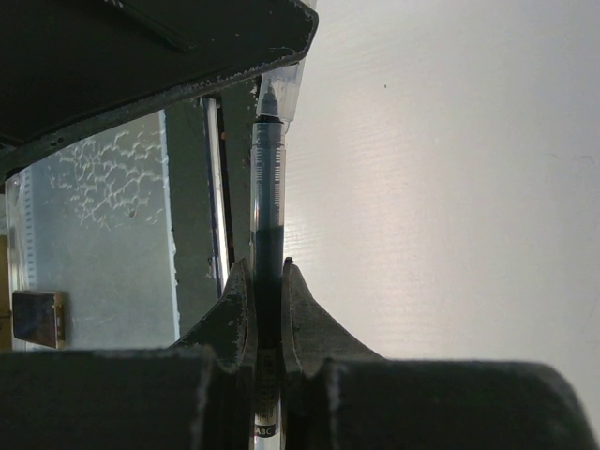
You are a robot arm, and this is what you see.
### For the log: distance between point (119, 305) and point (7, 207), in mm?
About 377 mm.

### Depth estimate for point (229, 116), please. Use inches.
About 13.7 in.

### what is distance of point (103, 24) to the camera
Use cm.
About 8.2 cm.

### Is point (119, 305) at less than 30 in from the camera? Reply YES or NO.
YES.

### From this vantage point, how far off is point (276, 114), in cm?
About 11.0 cm.

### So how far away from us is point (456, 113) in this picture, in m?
About 0.241 m.

